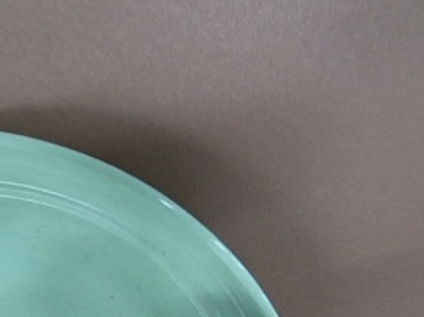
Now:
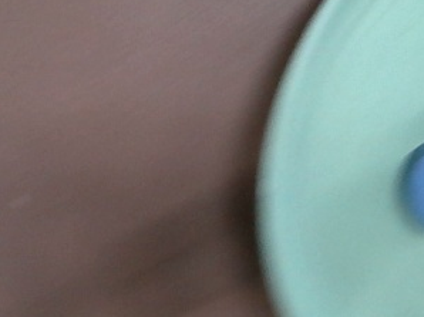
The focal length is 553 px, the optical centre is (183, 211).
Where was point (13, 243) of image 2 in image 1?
out of view
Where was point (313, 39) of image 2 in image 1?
out of view
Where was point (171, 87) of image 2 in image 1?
out of view
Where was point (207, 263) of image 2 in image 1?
out of view
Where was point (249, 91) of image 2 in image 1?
out of view
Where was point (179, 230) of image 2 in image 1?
out of view
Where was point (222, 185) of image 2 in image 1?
out of view
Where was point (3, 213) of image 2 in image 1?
out of view
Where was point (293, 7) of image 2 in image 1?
out of view
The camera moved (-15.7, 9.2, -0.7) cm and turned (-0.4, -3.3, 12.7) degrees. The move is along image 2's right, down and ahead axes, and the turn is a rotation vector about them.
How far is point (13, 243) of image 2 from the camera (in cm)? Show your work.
Same point in image 1: out of view, so can't triangulate
Depth by eye ≈ 19.0 cm
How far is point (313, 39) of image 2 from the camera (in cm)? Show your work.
Same point in image 1: out of view, so can't triangulate
Depth by eye ≈ 15.3 cm
